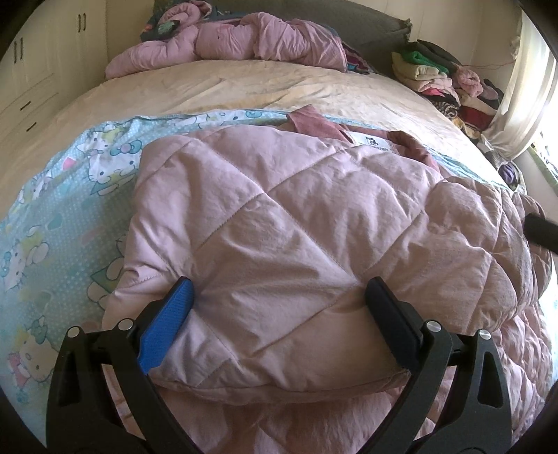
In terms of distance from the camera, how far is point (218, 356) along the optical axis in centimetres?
7.7

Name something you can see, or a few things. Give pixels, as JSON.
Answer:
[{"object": "curtain", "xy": [523, 87]}]

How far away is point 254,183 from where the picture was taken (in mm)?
122

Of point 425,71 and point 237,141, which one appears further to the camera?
point 425,71

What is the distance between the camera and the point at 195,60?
85.1 centimetres

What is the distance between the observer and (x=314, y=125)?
0.749 ft

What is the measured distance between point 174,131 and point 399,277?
0.32 metres

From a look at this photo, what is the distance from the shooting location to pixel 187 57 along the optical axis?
0.81 meters

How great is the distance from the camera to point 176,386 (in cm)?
7.0

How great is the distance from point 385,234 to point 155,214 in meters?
0.13

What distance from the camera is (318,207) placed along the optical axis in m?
0.12

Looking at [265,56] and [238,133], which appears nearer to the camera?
[238,133]

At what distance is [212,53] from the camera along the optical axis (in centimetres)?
82.2

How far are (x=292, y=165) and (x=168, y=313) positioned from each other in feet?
0.35

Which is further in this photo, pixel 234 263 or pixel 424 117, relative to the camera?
pixel 424 117

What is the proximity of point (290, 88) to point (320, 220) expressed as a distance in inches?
19.63

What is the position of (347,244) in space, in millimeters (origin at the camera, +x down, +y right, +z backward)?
(11, 36, -108)

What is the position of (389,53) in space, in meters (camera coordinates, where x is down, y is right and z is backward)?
(-1.376, 0.903, -1.170)
